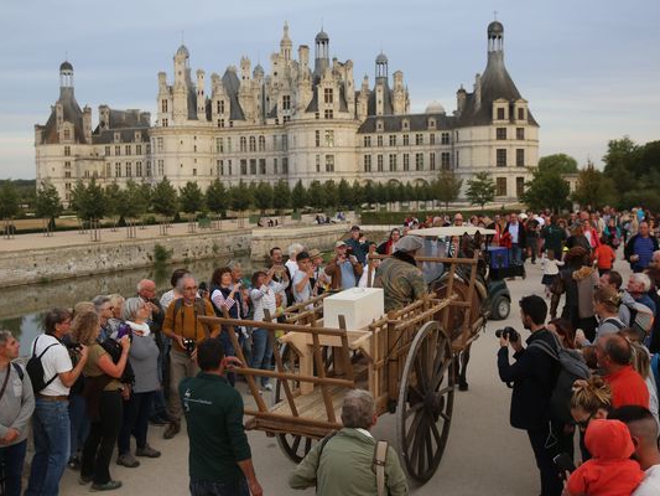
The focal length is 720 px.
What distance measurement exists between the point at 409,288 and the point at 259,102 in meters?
74.3

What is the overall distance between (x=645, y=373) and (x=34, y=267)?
27.1 meters

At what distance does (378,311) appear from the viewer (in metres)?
5.36

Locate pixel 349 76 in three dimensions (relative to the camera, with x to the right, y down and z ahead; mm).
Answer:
(2058, -17831, 74880)

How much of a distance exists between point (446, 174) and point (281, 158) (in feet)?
64.4

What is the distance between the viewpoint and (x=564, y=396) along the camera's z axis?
4.51m

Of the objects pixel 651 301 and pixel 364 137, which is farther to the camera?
pixel 364 137

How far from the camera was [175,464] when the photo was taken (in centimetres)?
592

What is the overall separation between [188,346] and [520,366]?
117 inches

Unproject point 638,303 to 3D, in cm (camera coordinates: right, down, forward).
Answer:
(259, 46, 606)

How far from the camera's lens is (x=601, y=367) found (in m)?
4.36

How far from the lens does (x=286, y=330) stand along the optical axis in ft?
14.7

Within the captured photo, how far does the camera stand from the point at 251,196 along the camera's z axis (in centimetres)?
5277

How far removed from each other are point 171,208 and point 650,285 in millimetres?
41312

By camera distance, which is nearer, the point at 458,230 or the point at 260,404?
the point at 260,404

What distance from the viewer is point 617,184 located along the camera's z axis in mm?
54025

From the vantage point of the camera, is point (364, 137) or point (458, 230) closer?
point (458, 230)

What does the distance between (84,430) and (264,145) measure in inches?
2816

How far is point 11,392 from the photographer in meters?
4.49

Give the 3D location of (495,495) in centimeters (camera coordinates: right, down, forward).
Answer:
(121, 180, 525)

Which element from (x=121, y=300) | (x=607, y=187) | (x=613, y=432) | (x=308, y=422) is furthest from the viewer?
(x=607, y=187)

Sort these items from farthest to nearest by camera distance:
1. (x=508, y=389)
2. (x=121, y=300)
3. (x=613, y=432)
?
(x=508, y=389)
(x=121, y=300)
(x=613, y=432)

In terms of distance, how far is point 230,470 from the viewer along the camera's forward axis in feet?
12.7
